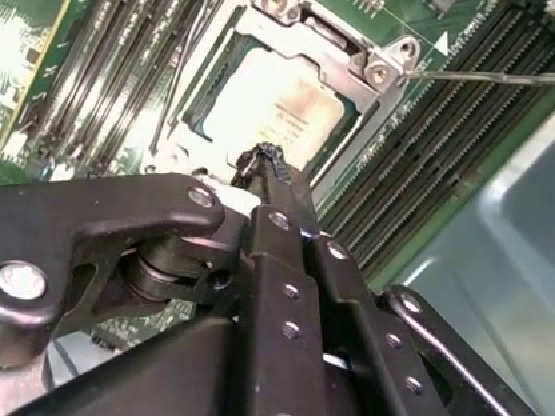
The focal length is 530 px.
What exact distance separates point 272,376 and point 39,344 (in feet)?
0.108

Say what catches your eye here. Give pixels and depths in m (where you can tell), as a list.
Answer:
- cpu (268, 112): 0.203 m
- thin latch lever (488, 75)

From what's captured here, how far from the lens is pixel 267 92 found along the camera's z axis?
0.199m

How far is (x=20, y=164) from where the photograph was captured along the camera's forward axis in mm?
215

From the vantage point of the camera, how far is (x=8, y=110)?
204 millimetres

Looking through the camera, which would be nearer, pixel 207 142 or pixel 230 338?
pixel 230 338

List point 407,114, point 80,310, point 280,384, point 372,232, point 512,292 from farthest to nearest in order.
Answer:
point 372,232
point 407,114
point 512,292
point 80,310
point 280,384

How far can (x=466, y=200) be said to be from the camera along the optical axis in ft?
0.770

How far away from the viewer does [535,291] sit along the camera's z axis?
182 millimetres

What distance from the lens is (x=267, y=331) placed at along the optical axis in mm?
82

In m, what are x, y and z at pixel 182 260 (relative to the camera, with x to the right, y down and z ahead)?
(-0.020, 0.011, 0.111)

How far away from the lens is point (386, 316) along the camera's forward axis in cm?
10.7

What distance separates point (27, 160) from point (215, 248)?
118 millimetres

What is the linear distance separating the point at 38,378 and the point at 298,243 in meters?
0.066

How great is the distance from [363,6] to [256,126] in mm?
58

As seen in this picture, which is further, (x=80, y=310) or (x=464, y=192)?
(x=464, y=192)

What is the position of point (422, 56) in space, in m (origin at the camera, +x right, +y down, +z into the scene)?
(0.054, -0.057, 0.205)

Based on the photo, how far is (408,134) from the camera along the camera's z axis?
0.216 metres
